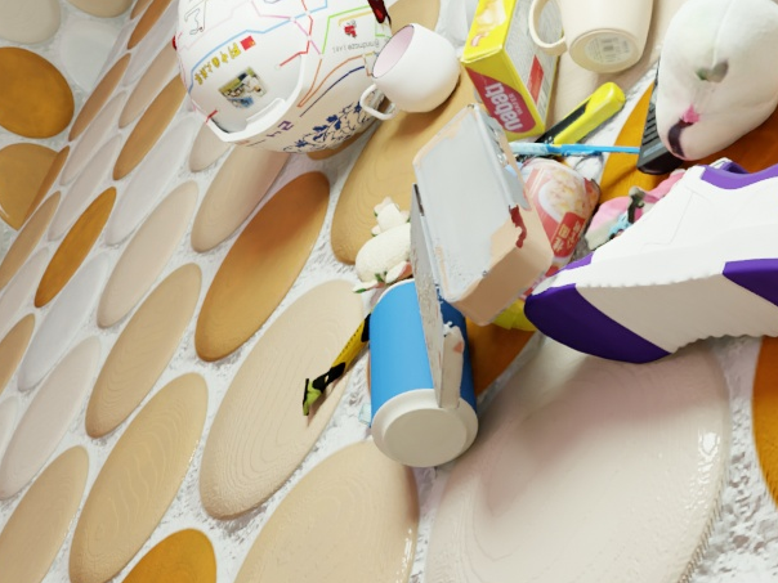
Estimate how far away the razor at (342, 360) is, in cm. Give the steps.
Edges: (369, 326), (302, 406)
Actual span parallel to the image plane ≈ 9.8 cm
Apparent span = sqrt((369 - 302)^2 + (406 - 326)^2) = 104 px
Focal length ≈ 1180 px
Distance from the camera = focal length * actual span / apparent span = 1180 * 9.8 / 104 = 111.2 cm
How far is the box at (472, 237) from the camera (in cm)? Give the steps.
Edges: (479, 105), (445, 406)
Actual span parallel to the image plane ≈ 21.9 cm
Apparent span = sqrt((479 - 445)^2 + (406 - 105)^2) = 303 px
Distance from the camera = focal length * actual span / apparent span = 1180 * 21.9 / 303 = 85.3 cm
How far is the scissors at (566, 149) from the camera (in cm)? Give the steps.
Edges: (511, 149), (639, 149)
Actual span parallel to the image plane ≈ 10.1 cm
Apparent span = 639 - 511 = 128 px
Distance from the camera = focal length * actual span / apparent span = 1180 * 10.1 / 128 = 93.1 cm
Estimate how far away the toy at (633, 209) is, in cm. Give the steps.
Edges: (584, 236), (684, 170)
Actual span parallel to the image plane ≈ 8.4 cm
Apparent span = sqrt((684 - 584)^2 + (236 - 170)^2) = 120 px
Distance from the camera = focal length * actual span / apparent span = 1180 * 8.4 / 120 = 82.6 cm
